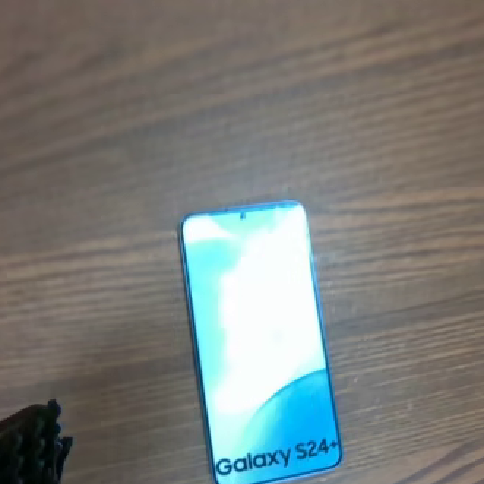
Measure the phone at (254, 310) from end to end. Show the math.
Physical span ≈ 15.8 cm
Edge pixels: (239, 208), (279, 480)
Apparent span = sqrt((279 - 239)^2 + (480 - 208)^2) = 275 px
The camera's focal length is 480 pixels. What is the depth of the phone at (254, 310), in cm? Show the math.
Depth = focal length * physical span / apparent span = 480 * 15.8 / 275 = 27.6 cm
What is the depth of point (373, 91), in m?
0.317
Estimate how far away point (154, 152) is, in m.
0.285
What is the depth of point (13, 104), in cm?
27.5
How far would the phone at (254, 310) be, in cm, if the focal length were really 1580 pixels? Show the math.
Depth = focal length * physical span / apparent span = 1580 * 15.8 / 275 = 90.8 cm
